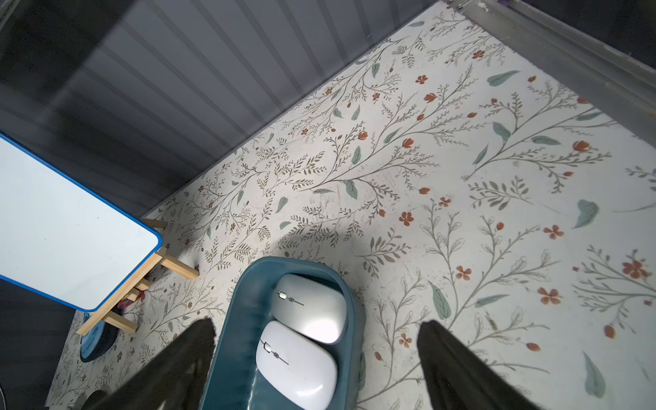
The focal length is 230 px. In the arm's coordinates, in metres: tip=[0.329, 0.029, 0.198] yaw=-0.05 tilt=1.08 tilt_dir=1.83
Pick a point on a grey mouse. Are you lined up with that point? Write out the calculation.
Grey mouse: at (308, 306)
Where the gripper would land if lowered straight down: (408, 341)
Error right in the picture ≈ -0.104 m
Error up in the picture ≈ 0.034 m
Picture right, in the arm's axes = (cos(yaw), sin(yaw)) = (cos(-0.05), sin(-0.05)) = (0.999, -0.050)
Picture up, in the arm's axes = (-sin(yaw), cos(yaw)) = (0.050, 0.999)
Move = error right × picture right + error up × picture up = -0.104 × (0.999, -0.050) + 0.034 × (0.050, 0.999) = (-0.102, 0.039) m
Goal = tip + move = (0.329, 0.029) + (-0.102, 0.039) = (0.227, 0.068) m
Length of the move = √((-0.102)² + 0.039²) = 0.109 m
Lined up (within 0.02 m)? 0.109 ≥ 0.02, so no
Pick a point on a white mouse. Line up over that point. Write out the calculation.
White mouse: at (297, 366)
Where the gripper would land if lowered straight down: (408, 341)
Error right in the picture ≈ -0.118 m
Error up in the picture ≈ -0.023 m
Picture right, in the arm's axes = (cos(yaw), sin(yaw)) = (cos(-0.05), sin(-0.05)) = (0.999, -0.050)
Picture up, in the arm's axes = (-sin(yaw), cos(yaw)) = (0.050, 0.999)
Move = error right × picture right + error up × picture up = -0.118 × (0.999, -0.050) + (-0.023) × (0.050, 0.999) = (-0.119, -0.017) m
Goal = tip + move = (0.329, 0.029) + (-0.119, -0.017) = (0.210, 0.012) m
Length of the move = √((-0.119)² + (-0.017)²) = 0.120 m
Lined up already (within 0.02 m)? 0.120 ≥ 0.02, so no
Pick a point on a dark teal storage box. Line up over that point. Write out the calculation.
Dark teal storage box: at (237, 389)
Where the gripper would land if lowered straight down: (408, 341)
Error right in the picture ≈ -0.211 m
Error up in the picture ≈ -0.050 m
Picture right, in the arm's axes = (cos(yaw), sin(yaw)) = (cos(-0.05), sin(-0.05)) = (0.999, -0.050)
Picture up, in the arm's axes = (-sin(yaw), cos(yaw)) = (0.050, 0.999)
Move = error right × picture right + error up × picture up = -0.211 × (0.999, -0.050) + (-0.050) × (0.050, 0.999) = (-0.213, -0.039) m
Goal = tip + move = (0.329, 0.029) + (-0.213, -0.039) = (0.116, -0.010) m
Length of the move = √((-0.213)² + (-0.039)²) = 0.217 m
Lined up already (within 0.02 m)? 0.217 ≥ 0.02, so no
